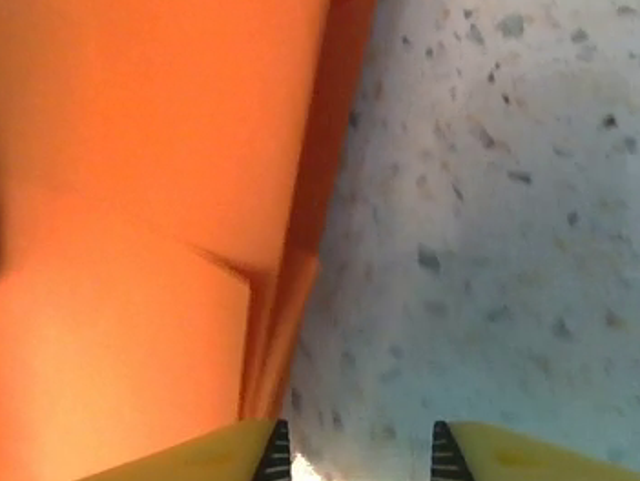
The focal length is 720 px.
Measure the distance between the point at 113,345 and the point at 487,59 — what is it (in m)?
0.069

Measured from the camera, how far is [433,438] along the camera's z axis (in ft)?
0.356

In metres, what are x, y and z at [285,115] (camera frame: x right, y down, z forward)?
(-0.004, -0.017, 0.093)

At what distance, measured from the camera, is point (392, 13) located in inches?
3.97

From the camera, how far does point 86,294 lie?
0.110 meters

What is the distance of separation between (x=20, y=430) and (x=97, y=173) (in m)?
0.043

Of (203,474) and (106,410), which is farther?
(106,410)

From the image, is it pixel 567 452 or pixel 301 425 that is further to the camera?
pixel 301 425

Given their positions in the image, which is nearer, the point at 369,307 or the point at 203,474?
the point at 203,474

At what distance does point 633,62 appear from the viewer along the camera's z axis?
0.306ft

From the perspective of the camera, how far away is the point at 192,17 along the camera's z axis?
97mm

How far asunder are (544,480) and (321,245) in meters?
0.049

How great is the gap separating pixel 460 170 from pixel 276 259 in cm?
2.9

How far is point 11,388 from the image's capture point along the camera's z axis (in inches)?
4.50

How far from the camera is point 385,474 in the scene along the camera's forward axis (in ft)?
0.365

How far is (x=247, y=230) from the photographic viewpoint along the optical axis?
99 millimetres

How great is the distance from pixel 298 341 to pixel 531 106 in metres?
0.049

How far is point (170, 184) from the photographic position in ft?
0.336

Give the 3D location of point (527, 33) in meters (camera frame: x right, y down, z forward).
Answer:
(0.029, -0.029, 0.096)

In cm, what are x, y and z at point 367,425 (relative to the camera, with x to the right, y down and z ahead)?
(0.7, 2.8, 11.1)
